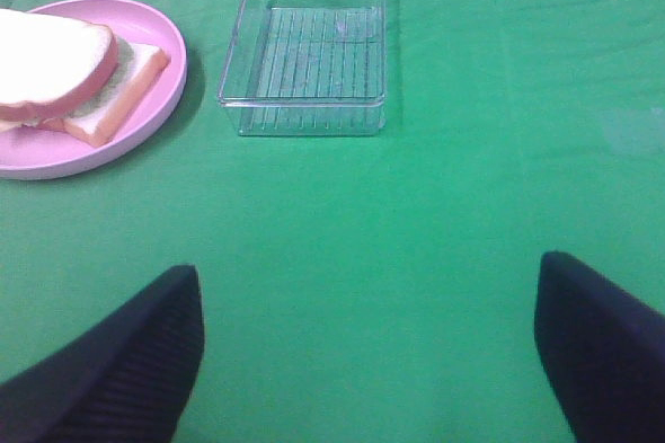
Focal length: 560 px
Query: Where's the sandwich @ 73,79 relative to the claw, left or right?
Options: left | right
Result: left
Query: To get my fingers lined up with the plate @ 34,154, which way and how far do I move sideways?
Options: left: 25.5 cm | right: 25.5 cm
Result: left: 25.5 cm
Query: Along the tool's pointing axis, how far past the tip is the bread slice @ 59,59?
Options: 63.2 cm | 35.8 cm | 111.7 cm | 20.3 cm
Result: 35.8 cm
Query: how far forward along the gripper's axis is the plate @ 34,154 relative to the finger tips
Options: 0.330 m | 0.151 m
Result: 0.330 m
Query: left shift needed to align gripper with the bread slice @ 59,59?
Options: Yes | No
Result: Yes
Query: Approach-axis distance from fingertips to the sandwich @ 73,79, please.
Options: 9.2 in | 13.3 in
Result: 13.3 in
